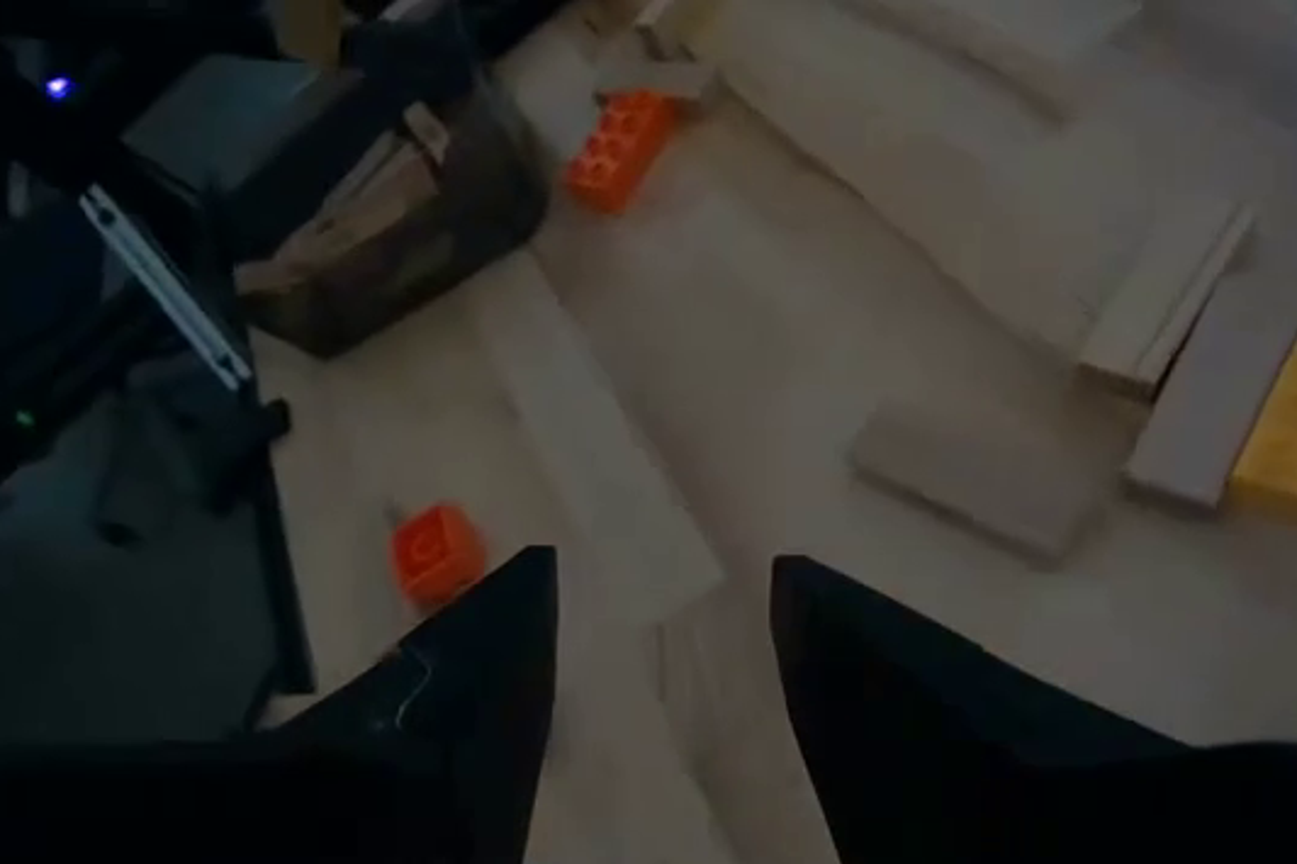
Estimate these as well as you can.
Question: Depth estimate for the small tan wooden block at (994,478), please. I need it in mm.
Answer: 257

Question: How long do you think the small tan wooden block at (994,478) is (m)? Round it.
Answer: 0.07

